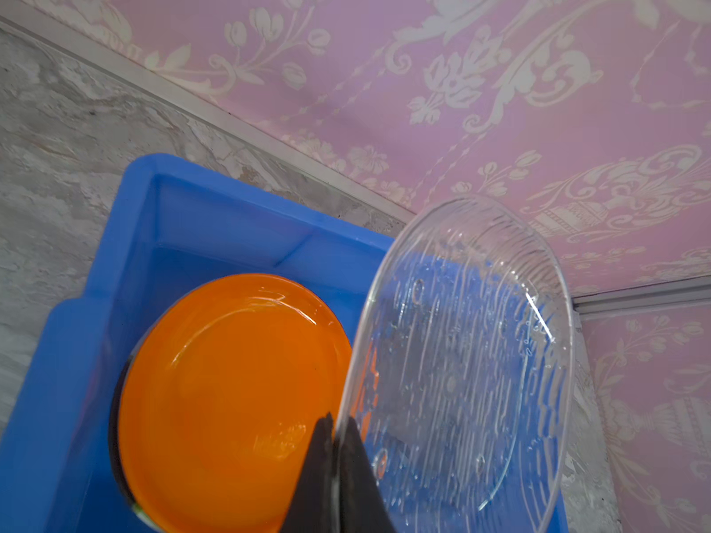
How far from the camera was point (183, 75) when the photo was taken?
0.902 ft

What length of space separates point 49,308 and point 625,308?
85.3cm

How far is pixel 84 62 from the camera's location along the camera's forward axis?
236 mm

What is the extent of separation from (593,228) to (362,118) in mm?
366

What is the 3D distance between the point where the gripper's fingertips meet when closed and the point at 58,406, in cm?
10.6

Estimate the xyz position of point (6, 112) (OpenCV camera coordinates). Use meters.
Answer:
(-0.241, -0.099, 0.190)

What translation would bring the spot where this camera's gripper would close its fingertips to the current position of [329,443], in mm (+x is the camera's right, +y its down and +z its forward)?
(0, -5, -14)

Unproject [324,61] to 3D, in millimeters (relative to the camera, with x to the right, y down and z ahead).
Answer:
(-28, -167, 257)

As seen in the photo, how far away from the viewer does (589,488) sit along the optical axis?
0.486 metres

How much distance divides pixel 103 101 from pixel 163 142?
4.9 cm

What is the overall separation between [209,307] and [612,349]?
0.760 m

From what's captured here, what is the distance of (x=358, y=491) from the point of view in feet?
0.213

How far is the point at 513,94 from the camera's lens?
273mm

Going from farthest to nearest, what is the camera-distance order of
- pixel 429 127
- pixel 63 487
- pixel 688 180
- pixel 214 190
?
1. pixel 688 180
2. pixel 429 127
3. pixel 214 190
4. pixel 63 487

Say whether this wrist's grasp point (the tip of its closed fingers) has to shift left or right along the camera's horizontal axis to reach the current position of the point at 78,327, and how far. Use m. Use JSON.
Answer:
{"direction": "left", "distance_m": 0.107}

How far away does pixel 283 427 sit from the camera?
0.692 feet

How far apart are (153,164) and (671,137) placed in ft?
1.430

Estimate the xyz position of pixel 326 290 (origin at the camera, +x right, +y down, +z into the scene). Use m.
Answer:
(-0.030, 0.022, 0.297)

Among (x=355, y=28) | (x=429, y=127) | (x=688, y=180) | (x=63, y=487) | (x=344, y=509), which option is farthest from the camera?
(x=688, y=180)

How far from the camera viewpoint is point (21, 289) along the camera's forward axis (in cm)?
17.4

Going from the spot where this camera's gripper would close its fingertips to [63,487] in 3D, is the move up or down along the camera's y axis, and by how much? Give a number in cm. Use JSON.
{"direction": "down", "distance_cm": 3.2}

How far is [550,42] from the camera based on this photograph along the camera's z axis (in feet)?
0.769

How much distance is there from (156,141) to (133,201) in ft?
0.464

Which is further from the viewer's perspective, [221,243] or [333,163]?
[333,163]

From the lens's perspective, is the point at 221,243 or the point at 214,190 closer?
the point at 214,190

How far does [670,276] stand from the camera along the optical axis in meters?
0.551

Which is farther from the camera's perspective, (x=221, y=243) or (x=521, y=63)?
(x=521, y=63)
